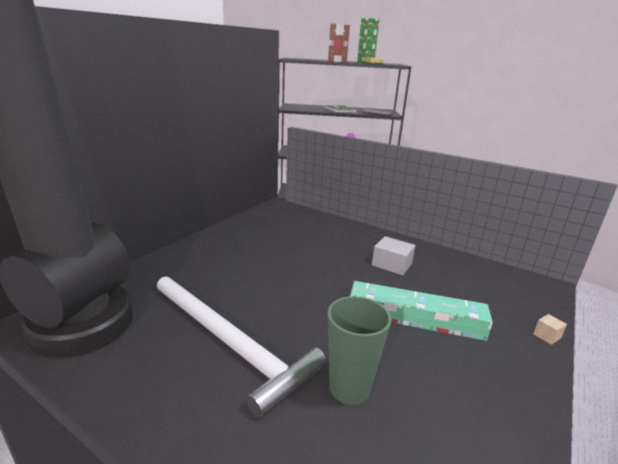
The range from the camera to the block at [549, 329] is 57.1 cm.
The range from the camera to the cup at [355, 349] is 41.2 cm.
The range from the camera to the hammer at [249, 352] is 49.9 cm.
